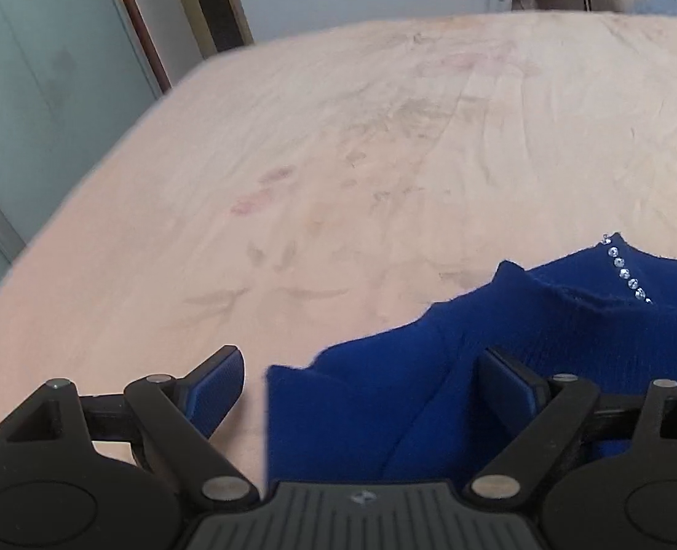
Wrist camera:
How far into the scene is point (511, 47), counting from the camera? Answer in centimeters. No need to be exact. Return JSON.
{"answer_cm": 33}
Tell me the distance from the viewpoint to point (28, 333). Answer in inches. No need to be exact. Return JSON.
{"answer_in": 8}
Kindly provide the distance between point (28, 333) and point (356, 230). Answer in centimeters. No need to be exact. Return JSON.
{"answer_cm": 19}
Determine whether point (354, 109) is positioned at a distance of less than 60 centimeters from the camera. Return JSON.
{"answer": true}
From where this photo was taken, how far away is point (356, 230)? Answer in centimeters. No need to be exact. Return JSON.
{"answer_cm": 21}
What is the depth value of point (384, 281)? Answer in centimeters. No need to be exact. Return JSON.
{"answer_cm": 18}
